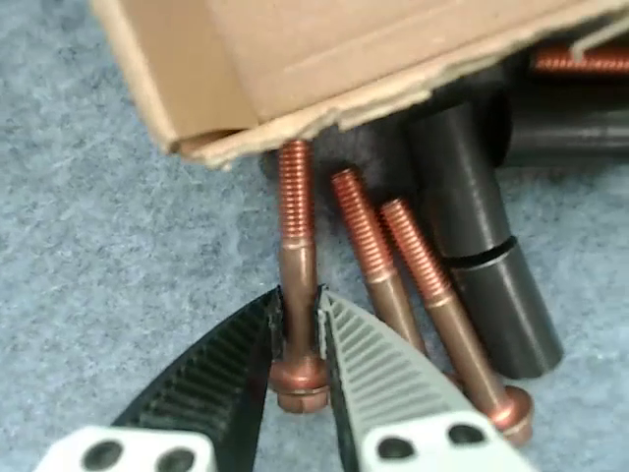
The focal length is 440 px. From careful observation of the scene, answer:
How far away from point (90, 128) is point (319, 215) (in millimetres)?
68

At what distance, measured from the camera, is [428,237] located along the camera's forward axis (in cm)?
12.5

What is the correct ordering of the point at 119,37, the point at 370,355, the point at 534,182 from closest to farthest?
the point at 119,37, the point at 370,355, the point at 534,182

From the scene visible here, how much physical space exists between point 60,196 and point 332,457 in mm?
116

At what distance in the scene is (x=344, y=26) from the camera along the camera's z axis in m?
0.112

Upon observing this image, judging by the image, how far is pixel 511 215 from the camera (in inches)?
4.83

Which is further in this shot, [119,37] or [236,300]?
[236,300]

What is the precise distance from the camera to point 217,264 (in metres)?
0.131

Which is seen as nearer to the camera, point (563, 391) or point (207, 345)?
point (207, 345)

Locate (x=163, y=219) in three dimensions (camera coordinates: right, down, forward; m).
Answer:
(-0.044, -0.005, 0.129)

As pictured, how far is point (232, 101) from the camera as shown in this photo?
0.103m

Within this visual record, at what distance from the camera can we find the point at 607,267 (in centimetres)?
12.4

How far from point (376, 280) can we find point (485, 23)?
7.0 centimetres

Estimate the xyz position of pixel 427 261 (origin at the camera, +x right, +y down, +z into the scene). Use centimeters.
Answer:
(3.1, 0.7, 12.1)

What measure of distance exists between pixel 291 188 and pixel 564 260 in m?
0.079

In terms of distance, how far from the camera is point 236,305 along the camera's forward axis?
0.133 metres

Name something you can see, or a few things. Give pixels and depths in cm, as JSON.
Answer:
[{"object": "cardboard box", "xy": [294, 70], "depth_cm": 11.5}, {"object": "copper bolt", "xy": [294, 231], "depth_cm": 12.1}]

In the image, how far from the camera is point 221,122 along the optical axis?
0.294ft
